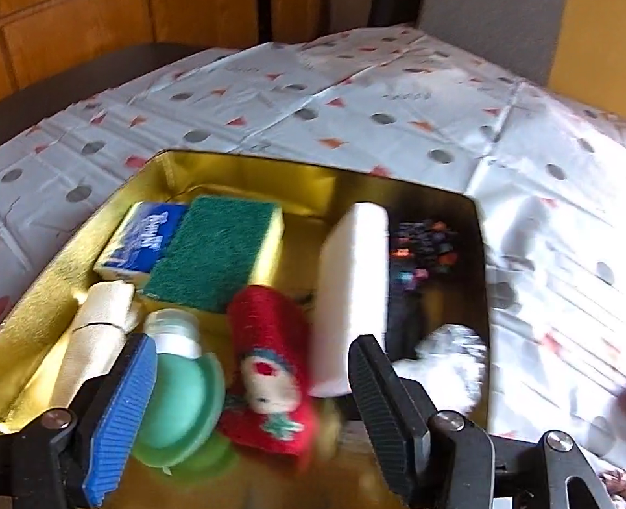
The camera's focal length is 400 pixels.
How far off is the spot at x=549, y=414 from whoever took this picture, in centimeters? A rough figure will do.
about 22 centimetres
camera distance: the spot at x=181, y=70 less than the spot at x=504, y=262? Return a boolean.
false
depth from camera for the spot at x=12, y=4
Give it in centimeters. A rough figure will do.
about 53 centimetres
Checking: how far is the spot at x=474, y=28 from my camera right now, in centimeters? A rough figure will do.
about 82 centimetres
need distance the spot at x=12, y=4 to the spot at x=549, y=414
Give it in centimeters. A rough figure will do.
about 105 centimetres
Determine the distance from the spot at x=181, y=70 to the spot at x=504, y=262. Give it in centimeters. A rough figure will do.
about 59 centimetres
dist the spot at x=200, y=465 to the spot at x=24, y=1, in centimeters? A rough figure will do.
about 92 centimetres
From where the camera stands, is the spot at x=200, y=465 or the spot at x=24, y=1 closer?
the spot at x=200, y=465
